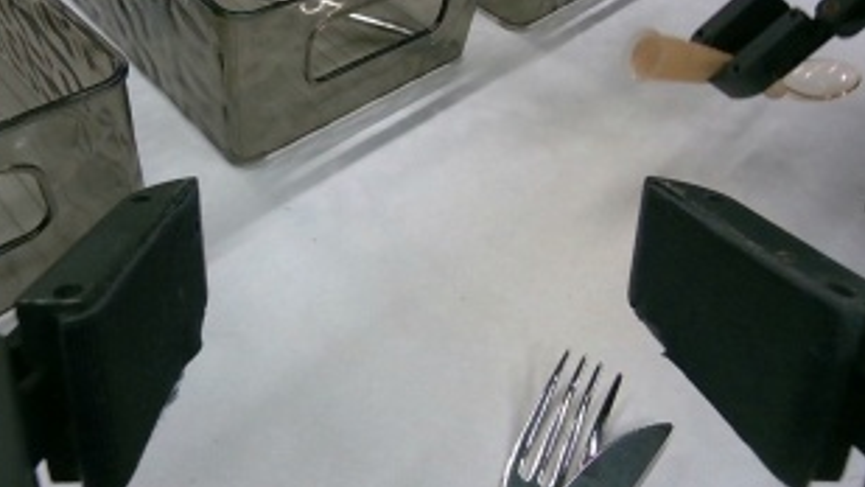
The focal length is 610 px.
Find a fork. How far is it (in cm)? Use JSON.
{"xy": [536, 471], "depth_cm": 18.9}
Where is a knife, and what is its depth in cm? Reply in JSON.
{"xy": [600, 480], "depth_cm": 18.6}
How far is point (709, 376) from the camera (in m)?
0.083
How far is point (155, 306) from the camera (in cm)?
7.9
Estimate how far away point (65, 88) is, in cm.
23.4
